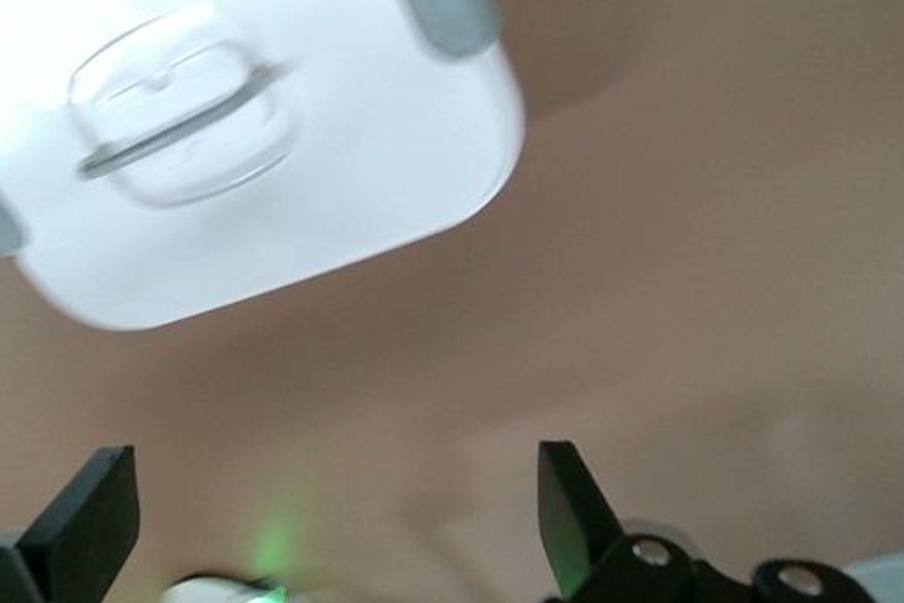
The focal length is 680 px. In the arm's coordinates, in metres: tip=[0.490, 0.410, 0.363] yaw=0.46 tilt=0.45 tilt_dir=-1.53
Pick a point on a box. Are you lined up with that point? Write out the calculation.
Box: at (203, 50)
Where the gripper would land: (436, 119)
Gap right in the image ≈ -0.120 m
Gap up in the image ≈ 0.031 m
Image right, in the arm's axes = (cos(yaw), sin(yaw)) = (cos(0.46), sin(0.46)) = (0.896, 0.444)
Image up, in the arm's axes = (-sin(yaw), cos(yaw)) = (-0.444, 0.896)
Move = gap right * image right + gap up * image up = -0.120 * (0.896, 0.444) + 0.031 * (-0.444, 0.896) = (-0.121, -0.026) m
New position = tip + move = (0.490, 0.410) + (-0.121, -0.026) = (0.369, 0.384) m
Distance to move = sqrt((-0.121)^2 + (-0.026)^2) = 0.124 m
Lined up (within 0.02 m)? 0.124 >= 0.02, so no
